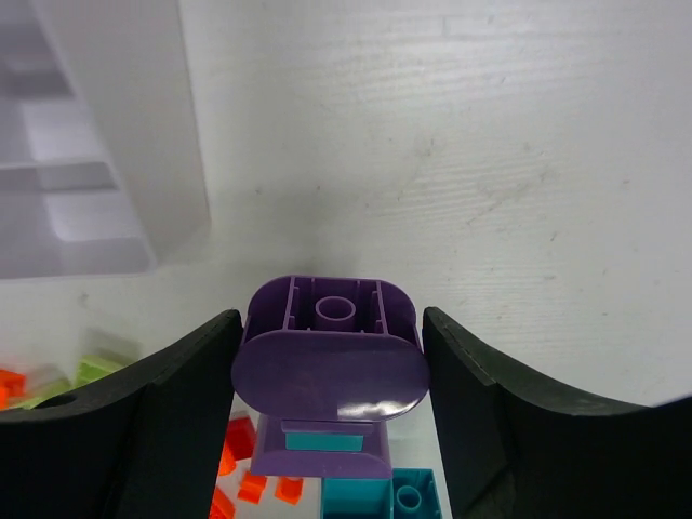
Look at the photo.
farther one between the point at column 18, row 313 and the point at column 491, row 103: point at column 18, row 313
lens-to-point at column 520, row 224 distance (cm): 23.7
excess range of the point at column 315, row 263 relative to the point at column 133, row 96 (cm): 9.0
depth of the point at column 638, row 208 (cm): 23.3
